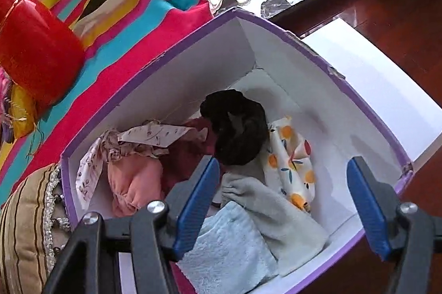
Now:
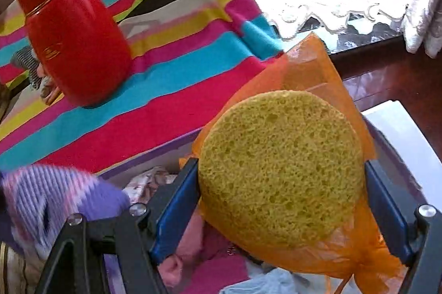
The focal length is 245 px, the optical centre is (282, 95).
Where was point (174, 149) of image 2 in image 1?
[117, 105]
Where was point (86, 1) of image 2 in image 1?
[37, 14]
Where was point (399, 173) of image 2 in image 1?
[321, 69]
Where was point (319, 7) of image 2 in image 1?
out of view
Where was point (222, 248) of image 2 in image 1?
hidden
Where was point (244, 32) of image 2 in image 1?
out of view
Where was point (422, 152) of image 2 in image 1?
[375, 60]
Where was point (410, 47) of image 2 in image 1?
out of view
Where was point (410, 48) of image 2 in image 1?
out of view
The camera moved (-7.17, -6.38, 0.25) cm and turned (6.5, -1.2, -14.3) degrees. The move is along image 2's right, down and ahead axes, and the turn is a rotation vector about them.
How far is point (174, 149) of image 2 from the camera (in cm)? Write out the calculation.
Same point in image 1: (117, 105)
Lens distortion: too large to triangulate
Depth by eye ~ 23.2 cm
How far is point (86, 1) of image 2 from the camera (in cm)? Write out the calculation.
Same point in image 1: (37, 14)
Lens distortion: too large to triangulate
Depth by eye ~ 21.2 cm
